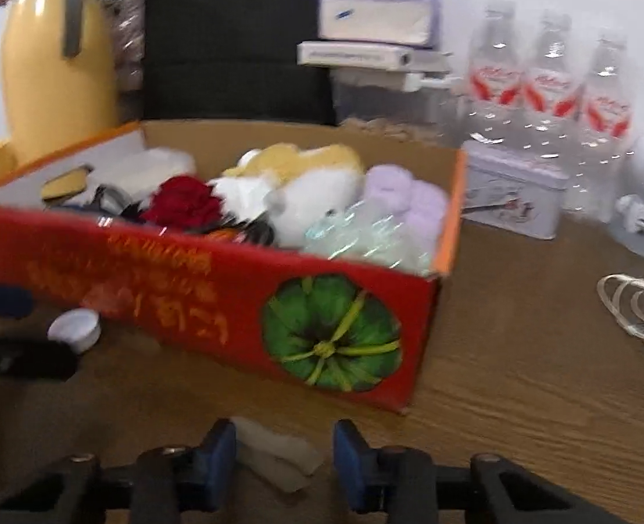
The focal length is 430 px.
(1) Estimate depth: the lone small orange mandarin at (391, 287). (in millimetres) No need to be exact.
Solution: not in the image
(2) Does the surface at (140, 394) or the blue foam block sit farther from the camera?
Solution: not in frame
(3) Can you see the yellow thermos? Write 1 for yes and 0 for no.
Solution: 1
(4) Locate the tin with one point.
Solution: (510, 193)
